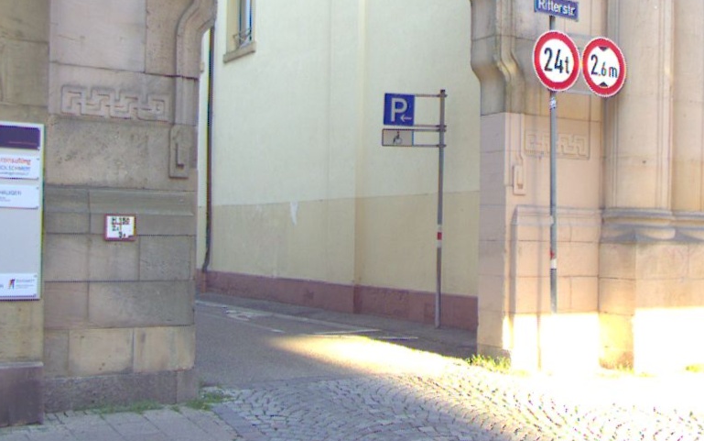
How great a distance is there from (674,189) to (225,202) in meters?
10.2

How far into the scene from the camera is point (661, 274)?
31.3 feet

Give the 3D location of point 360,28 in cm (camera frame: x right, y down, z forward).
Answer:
(13, -283, 1388)

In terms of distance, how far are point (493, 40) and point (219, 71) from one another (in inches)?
408

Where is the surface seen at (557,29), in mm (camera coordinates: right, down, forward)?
(2082, -1861, 9195)

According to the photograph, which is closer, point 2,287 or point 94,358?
point 2,287

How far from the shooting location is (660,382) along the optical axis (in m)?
8.64

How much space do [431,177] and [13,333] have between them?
23.1 feet

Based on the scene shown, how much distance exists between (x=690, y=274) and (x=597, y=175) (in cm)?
143

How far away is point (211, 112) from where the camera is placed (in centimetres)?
1885

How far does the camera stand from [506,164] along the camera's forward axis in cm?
921

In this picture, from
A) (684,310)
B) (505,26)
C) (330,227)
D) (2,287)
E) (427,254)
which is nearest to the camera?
(2,287)

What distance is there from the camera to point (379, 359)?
9041 mm

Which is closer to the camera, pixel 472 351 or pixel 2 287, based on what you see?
pixel 2 287

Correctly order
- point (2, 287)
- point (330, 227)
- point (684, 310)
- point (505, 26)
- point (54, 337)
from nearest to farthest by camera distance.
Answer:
point (2, 287) → point (54, 337) → point (505, 26) → point (684, 310) → point (330, 227)

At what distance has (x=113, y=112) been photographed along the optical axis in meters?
7.10

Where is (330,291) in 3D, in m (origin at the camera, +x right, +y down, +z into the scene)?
(-0.36, 1.08, 14.34)

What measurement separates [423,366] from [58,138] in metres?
4.09

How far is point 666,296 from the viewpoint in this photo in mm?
9623

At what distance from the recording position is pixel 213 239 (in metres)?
18.7

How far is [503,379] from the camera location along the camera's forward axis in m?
8.58

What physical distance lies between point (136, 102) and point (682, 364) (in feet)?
20.2

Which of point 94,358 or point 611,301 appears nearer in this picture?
point 94,358
